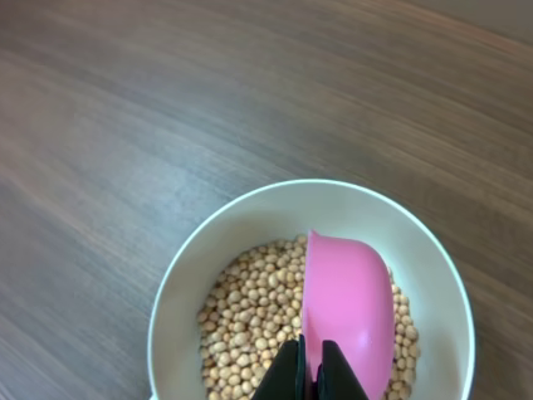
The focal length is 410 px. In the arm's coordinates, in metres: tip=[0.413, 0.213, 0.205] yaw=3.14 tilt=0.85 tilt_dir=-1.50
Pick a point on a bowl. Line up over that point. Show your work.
Bowl: pixel (338, 209)
Where the gripper would land: (337, 381)
Offset right in the picture ≈ 0.005 m
Offset up in the picture ≈ 0.097 m
Picture right, in the arm's axes = (cos(yaw), sin(yaw)) = (cos(3.14), sin(3.14)) = (-1.000, 0.002)
Picture up, in the arm's axes = (-sin(yaw), cos(yaw)) = (-0.002, -1.000)
Move = offset right × picture right + offset up × picture up = 0.005 × (-1.000, 0.002) + 0.097 × (-0.002, -1.000) = (-0.005, -0.097) m
Goal = tip + move = (0.413, 0.213) + (-0.005, -0.097) = (0.408, 0.116) m
Distance to move = √((-0.005)² + (-0.097)²) = 0.097 m
Already lined up (within 0.02 m)? 0.097 ≥ 0.02, so no
